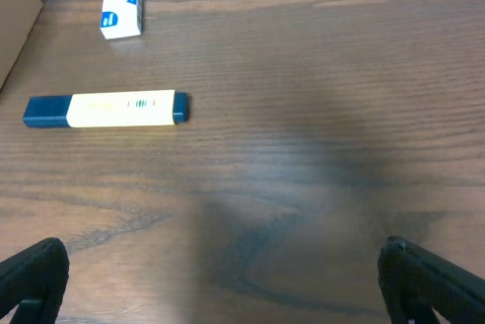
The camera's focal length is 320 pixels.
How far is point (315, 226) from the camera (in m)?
0.18
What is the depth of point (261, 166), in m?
0.20
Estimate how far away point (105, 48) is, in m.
0.27
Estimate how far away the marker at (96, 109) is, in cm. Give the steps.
Real size ≈ 11.7 cm
Edge pixels: (24, 112), (187, 107)
Apparent size = √((187 - 24)² + (112 - 107)²) = 163 px
Depth = focal length · real size / apparent size = 320 · 11.7 / 163 = 23.0 cm
